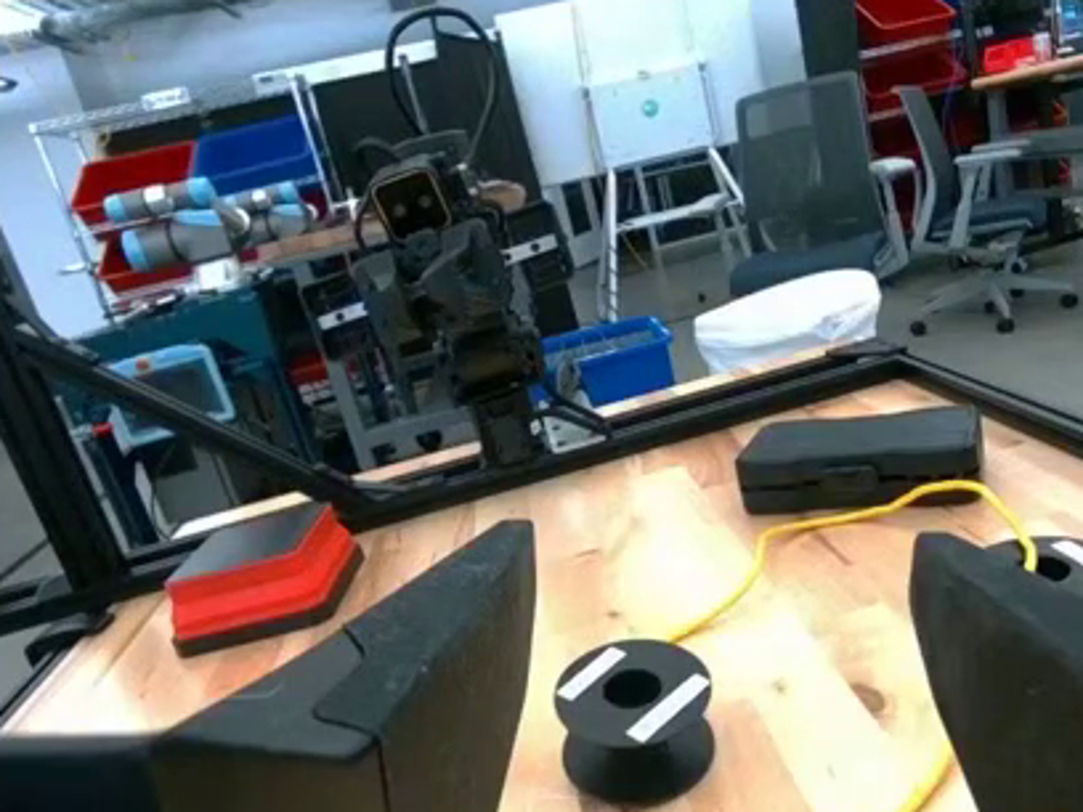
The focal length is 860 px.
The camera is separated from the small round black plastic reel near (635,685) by 37.9 centimeters.
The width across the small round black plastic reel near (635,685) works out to 5.7 centimeters.
